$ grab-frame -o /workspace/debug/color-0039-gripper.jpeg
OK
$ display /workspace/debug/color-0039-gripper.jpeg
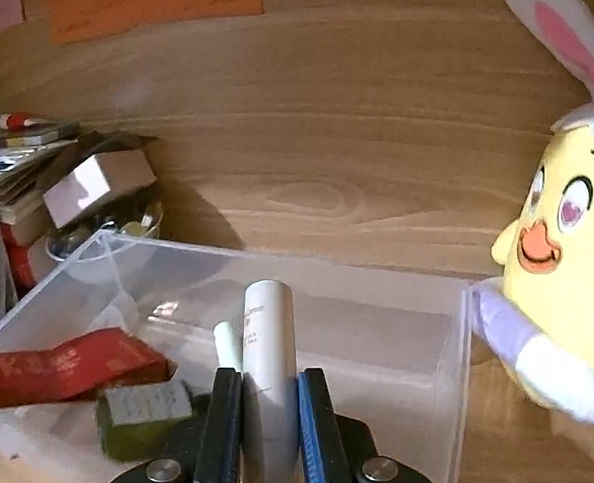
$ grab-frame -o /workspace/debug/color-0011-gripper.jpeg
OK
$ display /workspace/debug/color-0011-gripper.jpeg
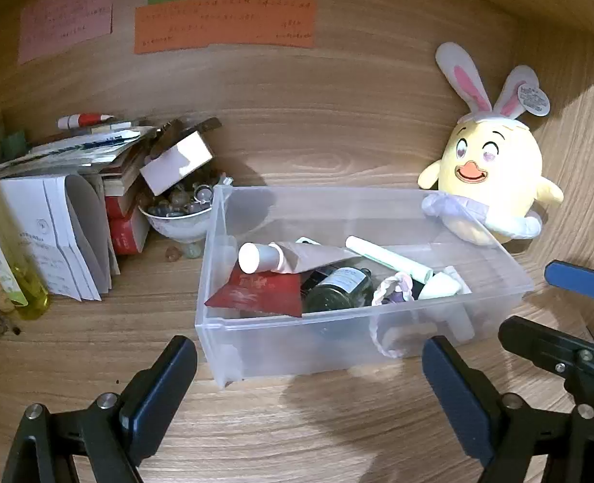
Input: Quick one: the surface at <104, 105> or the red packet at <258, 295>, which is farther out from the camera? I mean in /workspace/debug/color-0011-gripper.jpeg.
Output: the surface at <104, 105>
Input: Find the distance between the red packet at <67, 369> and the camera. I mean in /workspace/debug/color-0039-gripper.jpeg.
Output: 9.1 in
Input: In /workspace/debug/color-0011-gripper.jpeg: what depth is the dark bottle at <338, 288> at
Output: 8.0 in
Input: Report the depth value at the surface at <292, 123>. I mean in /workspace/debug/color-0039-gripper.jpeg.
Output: 13.4 in
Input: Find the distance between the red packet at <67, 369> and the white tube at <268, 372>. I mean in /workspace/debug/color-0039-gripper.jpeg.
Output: 7.0 in
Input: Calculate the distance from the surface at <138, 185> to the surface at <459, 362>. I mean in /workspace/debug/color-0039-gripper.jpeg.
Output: 11.5 in
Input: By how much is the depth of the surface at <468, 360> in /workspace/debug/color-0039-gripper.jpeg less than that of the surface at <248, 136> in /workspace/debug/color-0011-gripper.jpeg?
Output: 6.1 in
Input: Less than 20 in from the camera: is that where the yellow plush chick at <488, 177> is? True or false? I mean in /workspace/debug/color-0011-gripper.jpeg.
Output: true
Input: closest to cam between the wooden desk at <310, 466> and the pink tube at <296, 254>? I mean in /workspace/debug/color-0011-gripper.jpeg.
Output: the wooden desk
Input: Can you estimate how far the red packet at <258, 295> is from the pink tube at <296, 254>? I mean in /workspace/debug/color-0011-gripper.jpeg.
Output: 2.7 in
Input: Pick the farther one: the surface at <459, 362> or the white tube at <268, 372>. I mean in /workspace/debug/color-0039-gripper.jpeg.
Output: the surface at <459, 362>
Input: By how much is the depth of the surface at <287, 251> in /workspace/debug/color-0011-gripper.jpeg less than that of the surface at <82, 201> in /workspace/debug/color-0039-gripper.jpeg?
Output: 4.0 in
